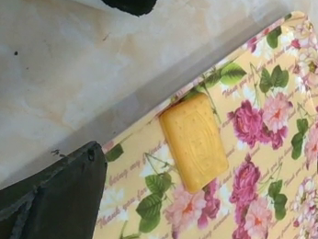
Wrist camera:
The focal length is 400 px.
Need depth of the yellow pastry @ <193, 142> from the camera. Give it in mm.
246 millimeters
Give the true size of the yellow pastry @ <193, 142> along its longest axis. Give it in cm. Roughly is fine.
6 centimeters
